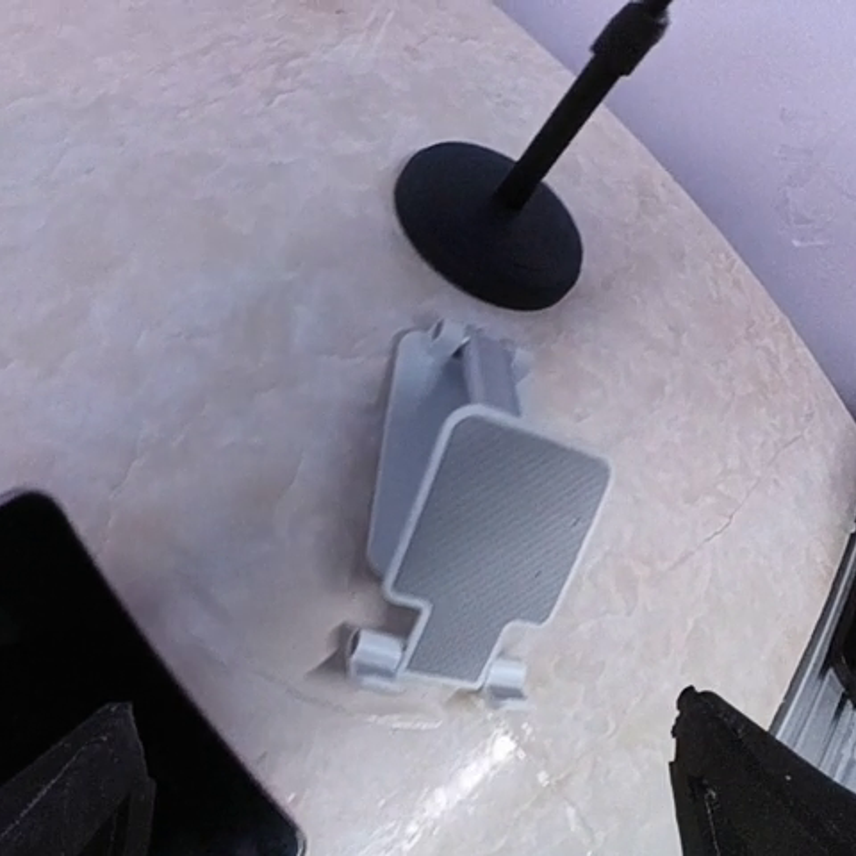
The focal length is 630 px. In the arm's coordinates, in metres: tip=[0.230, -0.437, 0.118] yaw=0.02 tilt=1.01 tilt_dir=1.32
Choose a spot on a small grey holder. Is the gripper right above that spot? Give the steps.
Small grey holder: at (484, 509)
Where the gripper would land: (271, 740)
Gap right in the image: about 0.053 m
Gap up in the image: about 0.071 m
Image right, in the arm's axes = (cos(yaw), sin(yaw)) = (cos(0.02), sin(0.02)) = (1.000, 0.020)
Image up, in the arm's axes = (-sin(yaw), cos(yaw)) = (-0.020, 1.000)
Move = gap right * image right + gap up * image up = 0.053 * (1.000, 0.020) + 0.071 * (-0.020, 1.000) = (0.052, 0.072) m
New position = tip + move = (0.230, -0.437) + (0.052, 0.072) = (0.282, -0.365) m
Length of the move = sqrt(0.052^2 + 0.072^2) = 0.089 m
Lined up (within 0.02 m)? 0.089 >= 0.02, so no
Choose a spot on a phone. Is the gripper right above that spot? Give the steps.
Phone: at (16, 637)
Where the gripper would land: (271, 740)
Gap right in the image: about -0.084 m
Gap up in the image: about 0.023 m
Image right, in the arm's axes = (cos(yaw), sin(yaw)) = (cos(0.02), sin(0.02)) = (1.000, 0.020)
Image up, in the arm's axes = (-sin(yaw), cos(yaw)) = (-0.020, 1.000)
Move = gap right * image right + gap up * image up = -0.084 * (1.000, 0.020) + 0.023 * (-0.020, 1.000) = (-0.084, 0.021) m
New position = tip + move = (0.230, -0.437) + (-0.084, 0.021) = (0.146, -0.416) m
Length of the move = sqrt((-0.084)^2 + 0.021^2) = 0.087 m
Lined up (within 0.02 m)? 0.087 >= 0.02, so no
